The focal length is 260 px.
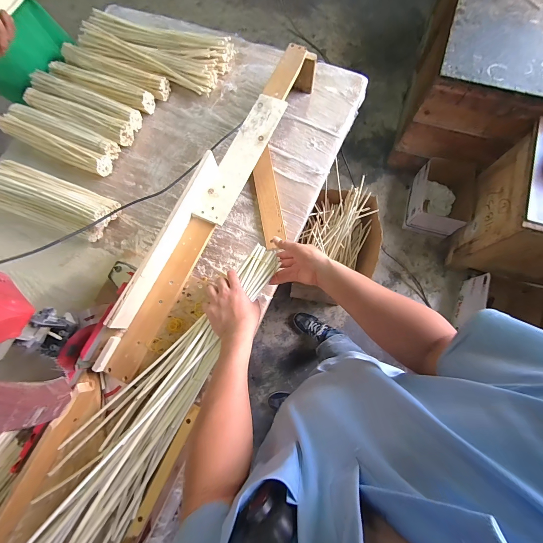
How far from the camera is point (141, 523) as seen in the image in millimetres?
476

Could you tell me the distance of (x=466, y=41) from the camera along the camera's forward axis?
110.3cm

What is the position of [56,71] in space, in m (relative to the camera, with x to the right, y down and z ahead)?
(-0.705, -0.653, 0.862)

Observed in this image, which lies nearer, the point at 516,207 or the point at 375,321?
the point at 375,321

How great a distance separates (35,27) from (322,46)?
5.921 ft

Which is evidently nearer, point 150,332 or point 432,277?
point 150,332

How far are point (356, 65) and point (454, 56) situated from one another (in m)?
1.058

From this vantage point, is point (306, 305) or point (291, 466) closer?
point (291, 466)

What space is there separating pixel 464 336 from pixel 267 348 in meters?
1.176

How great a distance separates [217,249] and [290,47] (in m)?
0.597

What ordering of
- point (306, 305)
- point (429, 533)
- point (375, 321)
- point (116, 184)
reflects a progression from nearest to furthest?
point (429, 533) → point (375, 321) → point (116, 184) → point (306, 305)

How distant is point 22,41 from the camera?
2.657 ft

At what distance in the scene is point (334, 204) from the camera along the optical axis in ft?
3.659

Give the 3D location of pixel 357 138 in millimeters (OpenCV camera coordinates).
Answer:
(581, -907, 1806)

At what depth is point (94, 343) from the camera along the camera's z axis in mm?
539

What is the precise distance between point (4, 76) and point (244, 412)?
1.272 meters

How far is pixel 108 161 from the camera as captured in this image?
30.94 inches

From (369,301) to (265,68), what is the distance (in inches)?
33.19

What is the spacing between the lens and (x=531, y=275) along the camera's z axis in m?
1.179

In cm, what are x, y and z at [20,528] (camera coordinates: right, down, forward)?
(-49.1, 50.0, 50.3)

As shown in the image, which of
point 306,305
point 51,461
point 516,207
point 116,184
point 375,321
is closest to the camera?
point 375,321

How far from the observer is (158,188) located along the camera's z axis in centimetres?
79.9

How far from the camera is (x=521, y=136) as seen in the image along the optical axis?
1139 mm
